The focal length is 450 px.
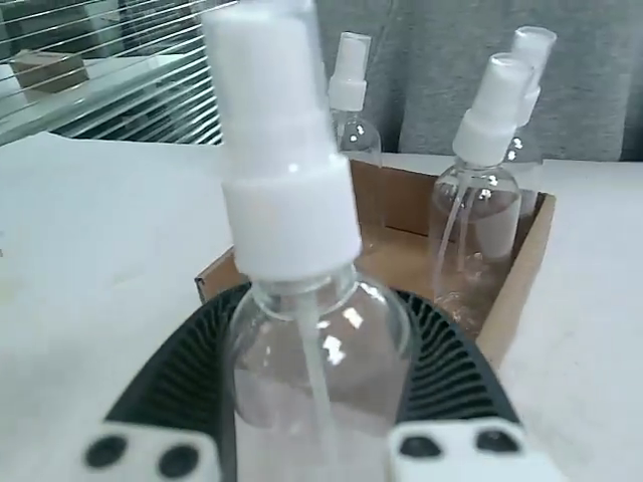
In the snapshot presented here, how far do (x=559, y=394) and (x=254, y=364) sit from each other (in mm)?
190

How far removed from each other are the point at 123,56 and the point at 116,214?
0.661m

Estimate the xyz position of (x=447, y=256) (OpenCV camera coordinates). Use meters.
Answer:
(0.064, 0.008, 0.247)

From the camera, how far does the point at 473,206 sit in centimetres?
22.3

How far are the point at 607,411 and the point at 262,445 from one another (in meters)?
0.192

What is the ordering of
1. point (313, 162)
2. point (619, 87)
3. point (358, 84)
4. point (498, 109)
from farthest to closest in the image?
point (619, 87), point (358, 84), point (498, 109), point (313, 162)

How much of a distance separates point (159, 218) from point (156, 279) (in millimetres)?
103

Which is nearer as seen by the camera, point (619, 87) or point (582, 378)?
point (582, 378)

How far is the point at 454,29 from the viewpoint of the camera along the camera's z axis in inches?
16.03

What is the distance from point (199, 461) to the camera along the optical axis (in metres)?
0.073

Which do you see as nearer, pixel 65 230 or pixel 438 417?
pixel 438 417

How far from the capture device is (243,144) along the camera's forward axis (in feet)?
0.268

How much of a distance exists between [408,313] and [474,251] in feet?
0.455

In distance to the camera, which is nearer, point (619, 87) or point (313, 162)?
point (313, 162)

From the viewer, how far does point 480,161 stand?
212 millimetres

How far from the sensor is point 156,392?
0.290 ft

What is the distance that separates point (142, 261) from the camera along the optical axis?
0.378 meters

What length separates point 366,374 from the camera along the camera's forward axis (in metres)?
0.099

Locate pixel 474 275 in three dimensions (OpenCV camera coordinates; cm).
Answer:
(7.9, 1.9, 24.8)

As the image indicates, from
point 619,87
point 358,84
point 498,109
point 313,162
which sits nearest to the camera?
point 313,162

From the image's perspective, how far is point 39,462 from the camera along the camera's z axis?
23.1cm

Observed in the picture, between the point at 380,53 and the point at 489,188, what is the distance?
286mm

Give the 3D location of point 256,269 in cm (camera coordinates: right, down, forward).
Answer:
(-1.5, 0.6, 9.2)
